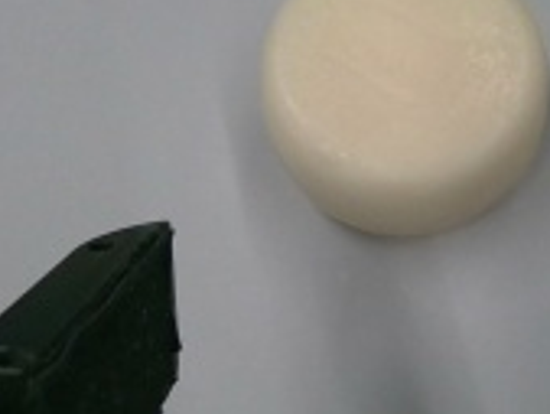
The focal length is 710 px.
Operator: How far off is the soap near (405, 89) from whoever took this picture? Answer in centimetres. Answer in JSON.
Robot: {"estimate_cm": 14.7}
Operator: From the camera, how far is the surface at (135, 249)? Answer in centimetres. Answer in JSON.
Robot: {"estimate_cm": 8.6}
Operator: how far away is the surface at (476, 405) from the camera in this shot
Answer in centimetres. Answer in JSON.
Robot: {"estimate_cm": 15.8}
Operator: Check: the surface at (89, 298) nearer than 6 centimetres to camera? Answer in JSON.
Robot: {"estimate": false}
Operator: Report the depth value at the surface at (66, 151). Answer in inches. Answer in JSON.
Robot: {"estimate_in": 7.7}
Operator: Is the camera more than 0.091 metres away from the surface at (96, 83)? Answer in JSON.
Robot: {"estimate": true}
